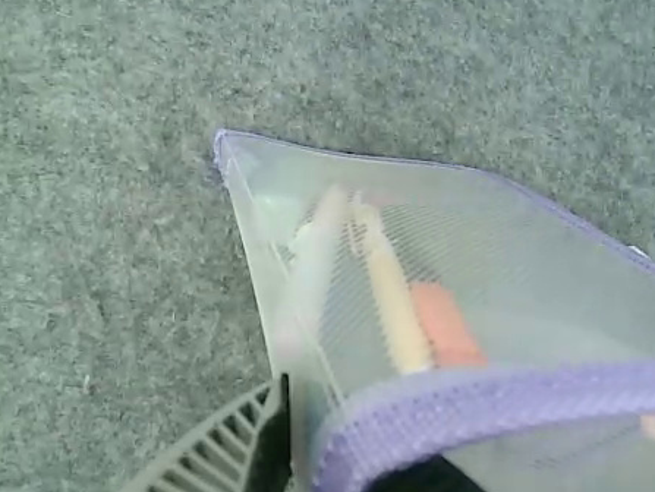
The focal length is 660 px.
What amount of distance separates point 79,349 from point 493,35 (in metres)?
0.242

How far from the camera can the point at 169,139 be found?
276 mm

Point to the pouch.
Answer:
(509,303)

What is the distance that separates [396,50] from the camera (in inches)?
12.48

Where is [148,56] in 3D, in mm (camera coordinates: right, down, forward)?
(-73, -78, 281)

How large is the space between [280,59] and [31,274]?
13.8 centimetres

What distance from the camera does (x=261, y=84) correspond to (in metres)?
0.293

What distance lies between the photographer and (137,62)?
27.9 centimetres

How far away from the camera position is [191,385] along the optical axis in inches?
10.21

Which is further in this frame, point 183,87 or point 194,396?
point 183,87

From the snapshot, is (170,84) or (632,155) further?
(632,155)

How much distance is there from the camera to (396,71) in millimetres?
315

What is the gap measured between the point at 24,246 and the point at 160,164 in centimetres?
6.0

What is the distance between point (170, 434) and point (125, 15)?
17.1 centimetres

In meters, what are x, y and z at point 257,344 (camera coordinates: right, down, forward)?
(-0.029, 0.041, 0.270)

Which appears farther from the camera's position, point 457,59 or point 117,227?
point 457,59

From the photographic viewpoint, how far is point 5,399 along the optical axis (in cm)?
24.0

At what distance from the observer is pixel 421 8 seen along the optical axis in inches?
12.81
